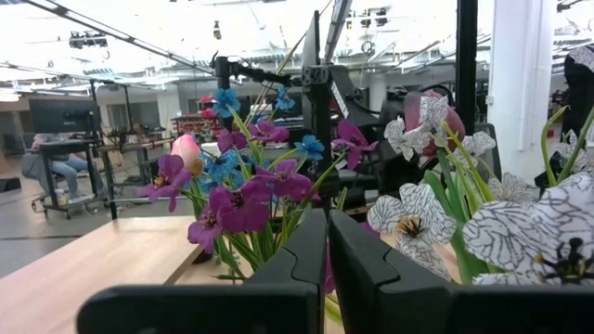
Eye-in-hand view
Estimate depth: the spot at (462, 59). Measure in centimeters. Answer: 62.4 centimeters
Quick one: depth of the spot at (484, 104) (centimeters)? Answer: 347.1 centimeters
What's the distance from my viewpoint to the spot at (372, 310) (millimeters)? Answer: 60 millimeters
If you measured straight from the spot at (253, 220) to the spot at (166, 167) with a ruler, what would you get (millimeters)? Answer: 71 millimeters
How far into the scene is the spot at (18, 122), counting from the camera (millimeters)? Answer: 3630 millimeters
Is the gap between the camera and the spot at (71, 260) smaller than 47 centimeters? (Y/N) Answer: Y
